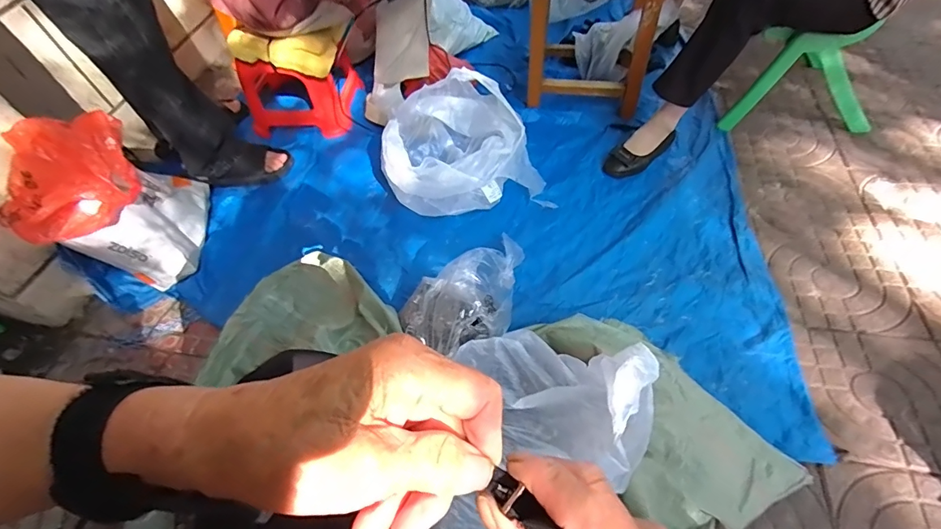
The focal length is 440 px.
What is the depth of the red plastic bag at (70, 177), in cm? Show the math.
Edges: (7, 185), (141, 185)
Physical size ≈ 26.1 cm
Size in pixels = 141 − 7 = 134 px
Depth = focal length × physical size ÷ size in pixels = 440 × 26.1 ÷ 134 = 85.7 cm
